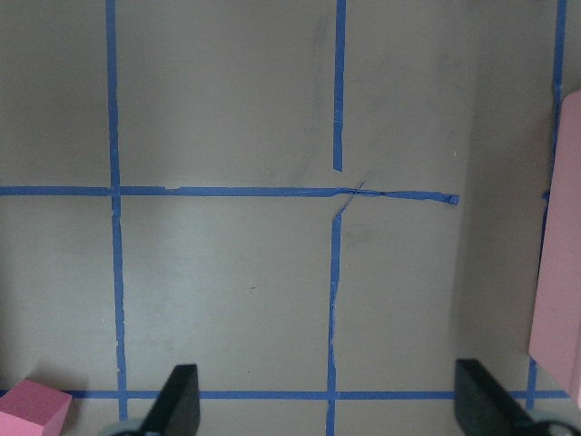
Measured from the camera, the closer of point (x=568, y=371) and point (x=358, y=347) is point (x=568, y=371).
